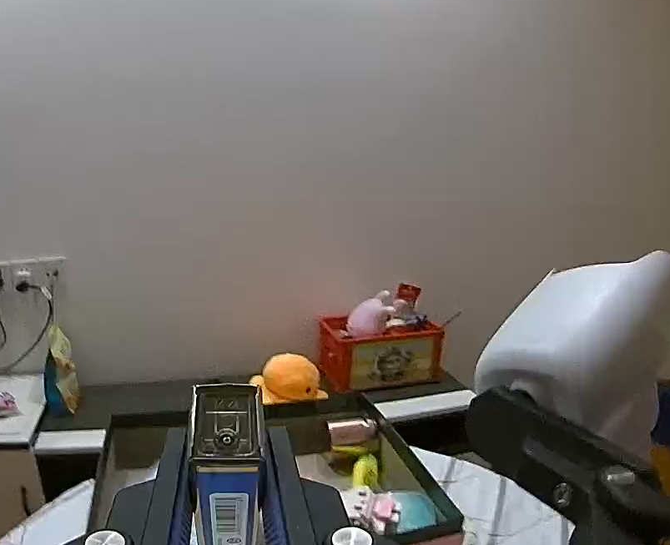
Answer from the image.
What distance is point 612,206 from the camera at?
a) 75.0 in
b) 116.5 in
a)
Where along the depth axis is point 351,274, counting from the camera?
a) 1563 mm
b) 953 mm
a)
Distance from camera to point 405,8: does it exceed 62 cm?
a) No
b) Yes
b)
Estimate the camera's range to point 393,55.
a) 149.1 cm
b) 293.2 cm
a)
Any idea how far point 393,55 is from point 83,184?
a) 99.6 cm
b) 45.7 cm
a)
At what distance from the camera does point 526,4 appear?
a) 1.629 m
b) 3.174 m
a)
